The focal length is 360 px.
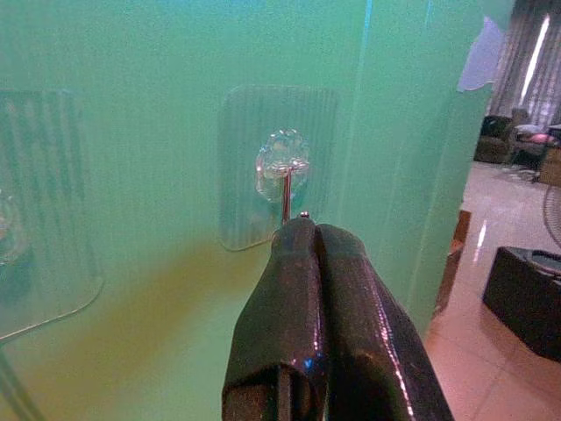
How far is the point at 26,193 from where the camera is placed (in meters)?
0.094

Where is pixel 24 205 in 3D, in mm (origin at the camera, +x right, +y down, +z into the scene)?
(-69, -1, 95)

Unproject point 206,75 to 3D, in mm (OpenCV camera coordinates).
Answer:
(-26, -45, 120)

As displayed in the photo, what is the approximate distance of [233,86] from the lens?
0.128 metres

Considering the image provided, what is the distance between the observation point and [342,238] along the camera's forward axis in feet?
0.275

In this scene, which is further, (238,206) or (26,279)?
(238,206)

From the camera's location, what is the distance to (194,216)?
13.4cm

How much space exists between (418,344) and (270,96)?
0.352 ft

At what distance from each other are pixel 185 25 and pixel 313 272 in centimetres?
8.7

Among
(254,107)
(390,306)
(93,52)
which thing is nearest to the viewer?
(390,306)

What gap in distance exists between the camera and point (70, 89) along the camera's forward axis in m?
0.094

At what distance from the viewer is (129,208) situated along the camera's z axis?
0.380 ft

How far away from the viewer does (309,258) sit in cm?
7.5

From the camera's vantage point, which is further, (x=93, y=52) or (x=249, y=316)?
(x=93, y=52)

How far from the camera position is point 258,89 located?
0.135 m

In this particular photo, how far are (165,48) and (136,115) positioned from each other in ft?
0.072

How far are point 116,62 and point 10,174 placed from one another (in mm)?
41

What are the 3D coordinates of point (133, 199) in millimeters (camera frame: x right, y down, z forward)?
(-49, -3, 116)

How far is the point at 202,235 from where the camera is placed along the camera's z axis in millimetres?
139

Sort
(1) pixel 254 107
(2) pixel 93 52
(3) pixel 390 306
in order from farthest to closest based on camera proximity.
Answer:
(1) pixel 254 107 > (2) pixel 93 52 > (3) pixel 390 306
